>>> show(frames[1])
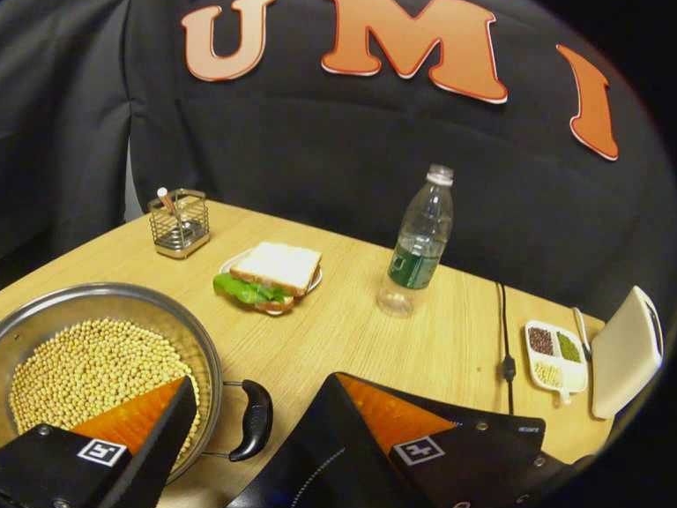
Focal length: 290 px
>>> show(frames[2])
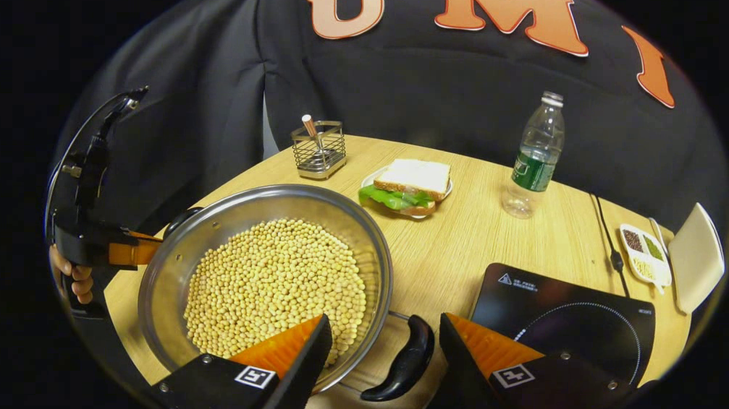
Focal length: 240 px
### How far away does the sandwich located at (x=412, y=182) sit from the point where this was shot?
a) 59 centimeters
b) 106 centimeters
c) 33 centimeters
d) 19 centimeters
c

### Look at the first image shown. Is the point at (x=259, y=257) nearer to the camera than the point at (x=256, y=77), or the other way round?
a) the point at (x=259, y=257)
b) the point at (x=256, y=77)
a

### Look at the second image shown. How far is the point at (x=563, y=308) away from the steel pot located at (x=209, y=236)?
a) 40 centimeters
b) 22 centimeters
a

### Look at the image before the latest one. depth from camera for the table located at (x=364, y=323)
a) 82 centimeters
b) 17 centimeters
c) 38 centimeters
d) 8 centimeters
c

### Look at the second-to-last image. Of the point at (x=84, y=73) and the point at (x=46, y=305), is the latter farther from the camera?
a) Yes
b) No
b

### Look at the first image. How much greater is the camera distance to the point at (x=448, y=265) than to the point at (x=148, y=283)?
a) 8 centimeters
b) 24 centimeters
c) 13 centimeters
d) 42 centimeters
b

